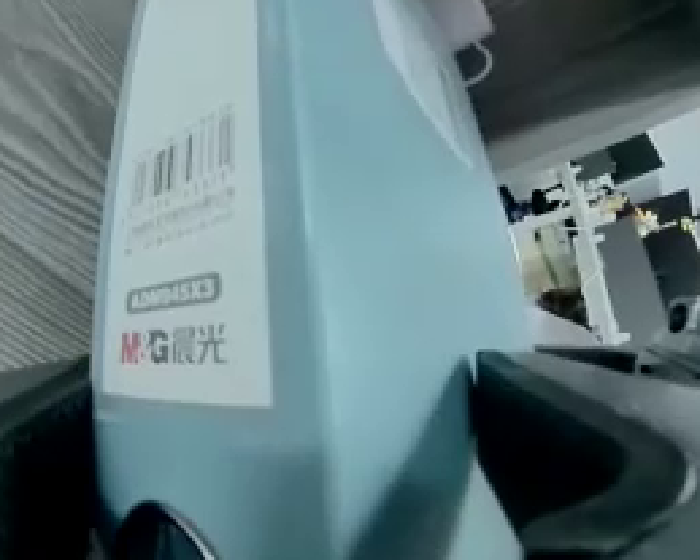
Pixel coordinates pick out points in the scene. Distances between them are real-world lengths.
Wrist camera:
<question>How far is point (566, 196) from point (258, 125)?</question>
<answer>Estimated: 123.1 in.</answer>
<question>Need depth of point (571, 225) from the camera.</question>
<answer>99.4 in from the camera.</answer>
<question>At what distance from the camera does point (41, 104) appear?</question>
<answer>Estimated at 3.7 in.</answer>
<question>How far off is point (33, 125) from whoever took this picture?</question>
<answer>Its depth is about 3.6 in.</answer>
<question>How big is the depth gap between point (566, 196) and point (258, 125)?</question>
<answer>105.0 in more distance.</answer>
